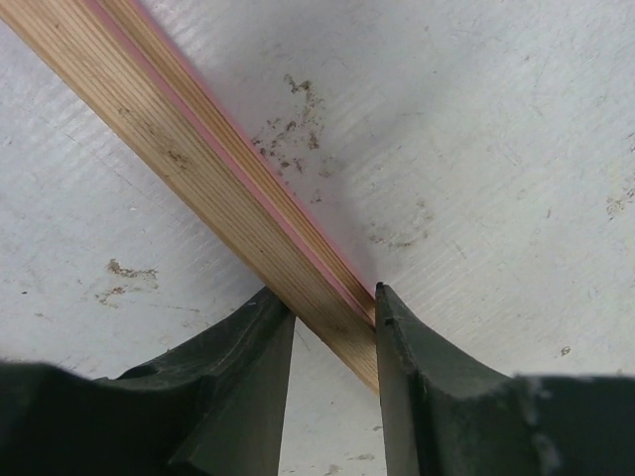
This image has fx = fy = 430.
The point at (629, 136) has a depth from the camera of 14.3 cm.
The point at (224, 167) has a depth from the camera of 11.0 cm.
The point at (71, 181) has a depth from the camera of 12.4 cm.
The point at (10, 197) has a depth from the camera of 12.4 cm.
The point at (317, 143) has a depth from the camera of 12.9 cm.
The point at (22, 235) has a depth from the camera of 12.9 cm.
